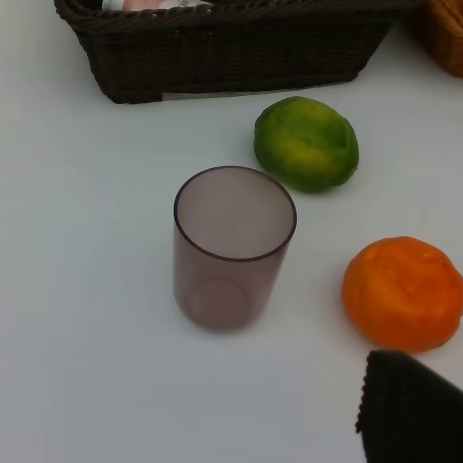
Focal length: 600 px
For the fingers to line up with the cup, the hand should shift 4.3 centimetres to the right.
Between the green fruit and the dark basket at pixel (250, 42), my fingertips are closest to the green fruit.
Moving straight along its axis, the tool tip reaches the level of the cup after 23.1 centimetres.
